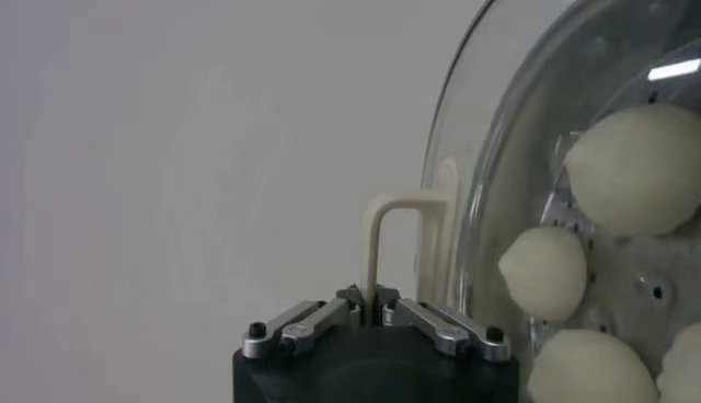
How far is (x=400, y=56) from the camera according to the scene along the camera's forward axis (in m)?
0.483

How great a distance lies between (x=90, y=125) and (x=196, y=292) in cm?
27.9

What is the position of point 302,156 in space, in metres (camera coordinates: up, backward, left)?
(0.071, -0.498, 0.066)

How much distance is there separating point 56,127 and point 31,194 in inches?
4.22

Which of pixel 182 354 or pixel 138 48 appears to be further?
pixel 182 354

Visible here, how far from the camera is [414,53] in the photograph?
48.3cm

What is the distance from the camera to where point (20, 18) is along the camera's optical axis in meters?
0.482

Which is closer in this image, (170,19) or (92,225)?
(170,19)

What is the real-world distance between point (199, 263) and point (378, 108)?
338 millimetres

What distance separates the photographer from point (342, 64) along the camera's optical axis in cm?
48.4

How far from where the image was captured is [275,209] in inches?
20.13

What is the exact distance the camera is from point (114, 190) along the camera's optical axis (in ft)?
1.685

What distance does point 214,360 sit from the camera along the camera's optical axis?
0.550 meters

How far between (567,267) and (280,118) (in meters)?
0.380

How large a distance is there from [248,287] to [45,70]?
410mm

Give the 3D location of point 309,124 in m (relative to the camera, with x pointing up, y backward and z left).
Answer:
(0.113, -0.493, 0.056)

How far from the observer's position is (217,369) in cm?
55.2

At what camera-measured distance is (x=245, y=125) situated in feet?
1.624

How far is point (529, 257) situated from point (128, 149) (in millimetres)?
519

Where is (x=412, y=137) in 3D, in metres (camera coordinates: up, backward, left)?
(0.096, -0.496, -0.085)
